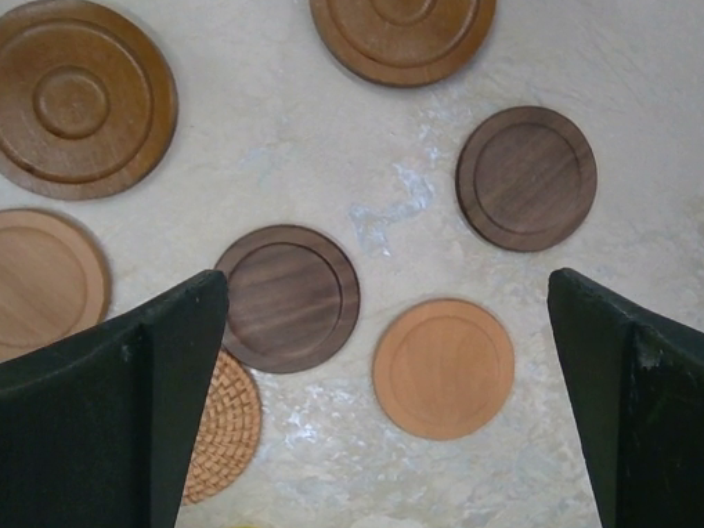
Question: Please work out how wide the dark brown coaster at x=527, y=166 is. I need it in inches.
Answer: The dark brown coaster at x=527, y=166 is approximately 3.5 in in width.

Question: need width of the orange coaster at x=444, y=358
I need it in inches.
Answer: The breadth of the orange coaster at x=444, y=358 is about 3.5 in.

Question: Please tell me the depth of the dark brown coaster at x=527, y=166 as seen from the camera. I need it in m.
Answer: In camera coordinates, the dark brown coaster at x=527, y=166 has a depth of 0.334 m.

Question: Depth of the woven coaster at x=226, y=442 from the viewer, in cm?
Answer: The distance between the lens and the woven coaster at x=226, y=442 is 32.7 cm.

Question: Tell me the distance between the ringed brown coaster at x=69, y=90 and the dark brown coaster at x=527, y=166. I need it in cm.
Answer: The estimated distance from the dark brown coaster at x=527, y=166 to the ringed brown coaster at x=69, y=90 is 26.7 cm.

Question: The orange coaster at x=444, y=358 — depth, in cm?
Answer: The orange coaster at x=444, y=358 has a depth from the camera of 33.8 cm.

